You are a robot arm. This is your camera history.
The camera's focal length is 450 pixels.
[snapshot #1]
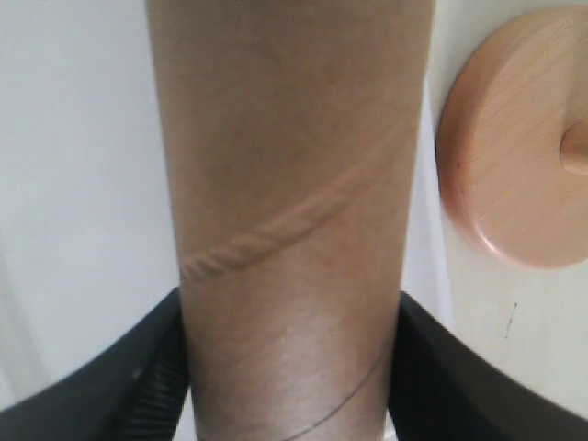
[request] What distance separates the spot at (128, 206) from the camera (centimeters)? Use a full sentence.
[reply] The z-distance from the camera to the spot at (128, 206) is 18.7 centimetres.
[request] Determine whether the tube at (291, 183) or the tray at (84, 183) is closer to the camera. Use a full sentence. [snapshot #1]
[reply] Looking at the tube at (291, 183) and the tray at (84, 183), what sits nearer the lens is the tube.
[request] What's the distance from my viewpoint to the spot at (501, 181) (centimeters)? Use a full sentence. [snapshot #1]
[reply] From the look of it, the spot at (501, 181) is 21.7 centimetres from the camera.
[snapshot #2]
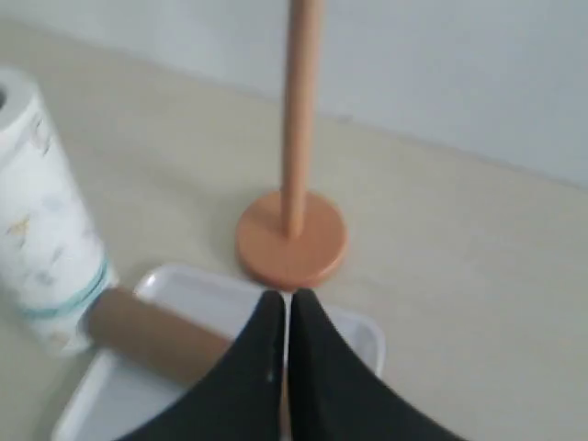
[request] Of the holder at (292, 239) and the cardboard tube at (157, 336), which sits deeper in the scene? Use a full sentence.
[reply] Given the holder at (292, 239) and the cardboard tube at (157, 336), the farther one from the lens is the holder.
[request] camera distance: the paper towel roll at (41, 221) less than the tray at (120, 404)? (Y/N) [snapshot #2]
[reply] Y.
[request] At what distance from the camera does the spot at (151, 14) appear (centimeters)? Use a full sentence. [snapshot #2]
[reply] The spot at (151, 14) lies at roughly 69.5 centimetres from the camera.
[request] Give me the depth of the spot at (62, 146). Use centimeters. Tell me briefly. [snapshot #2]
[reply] The camera depth at the spot at (62, 146) is 63.3 centimetres.
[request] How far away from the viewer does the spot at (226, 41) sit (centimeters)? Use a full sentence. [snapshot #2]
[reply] The spot at (226, 41) appears at a camera distance of 67.0 centimetres.
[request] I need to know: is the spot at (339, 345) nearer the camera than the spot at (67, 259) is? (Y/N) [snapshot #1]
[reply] Y.
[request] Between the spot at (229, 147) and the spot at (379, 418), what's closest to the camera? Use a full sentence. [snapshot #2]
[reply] Between the spot at (229, 147) and the spot at (379, 418), the one more in the foreground is the spot at (379, 418).
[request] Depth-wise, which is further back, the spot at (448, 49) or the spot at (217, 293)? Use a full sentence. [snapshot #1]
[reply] From the camera's viewpoint, the farther of the spot at (448, 49) and the spot at (217, 293) is the spot at (448, 49).
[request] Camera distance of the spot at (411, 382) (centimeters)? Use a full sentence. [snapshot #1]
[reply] From the look of it, the spot at (411, 382) is 9.4 centimetres from the camera.
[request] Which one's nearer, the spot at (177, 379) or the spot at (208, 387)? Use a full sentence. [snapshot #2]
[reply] For the spot at (177, 379) versus the spot at (208, 387), closer to the camera is the spot at (208, 387).
